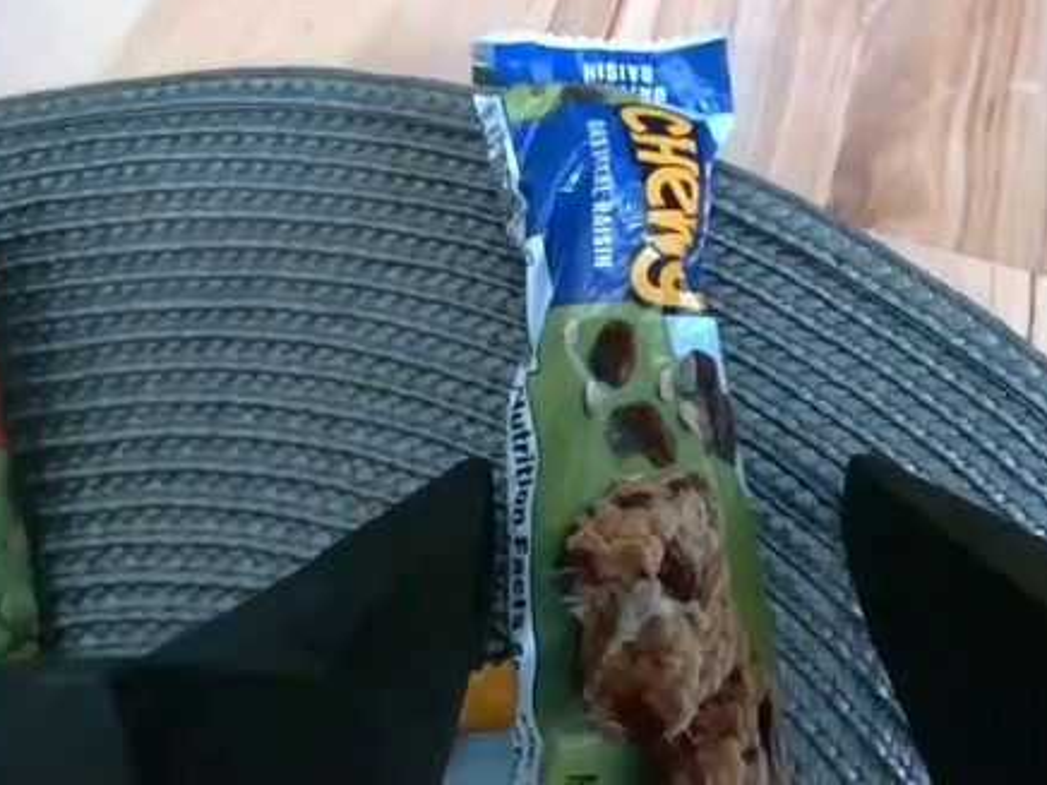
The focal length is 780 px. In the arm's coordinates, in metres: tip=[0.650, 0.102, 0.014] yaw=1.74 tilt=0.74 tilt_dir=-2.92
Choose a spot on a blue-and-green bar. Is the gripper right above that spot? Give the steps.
Blue-and-green bar: at (632, 378)
Where the gripper would land: (670, 486)
Gap right in the picture ≈ -0.004 m
Gap up in the picture ≈ 0.010 m
Picture right, in the arm's axes = (cos(yaw), sin(yaw)) = (cos(1.74), sin(1.74)) = (-0.168, 0.986)
Picture up, in the arm's axes = (-sin(yaw), cos(yaw)) = (-0.986, -0.168)
Move = gap right × picture right + gap up × picture up = -0.004 × (-0.168, 0.986) + 0.010 × (-0.986, -0.168) = (-0.009, -0.006) m
Target = tip + move = (0.650, 0.102) + (-0.009, -0.006) = (0.641, 0.096) m
Length of the move = √((-0.009)² + (-0.006)²) = 0.011 m
Lined up (within 0.02 m)? 0.011 < 0.02, so yes
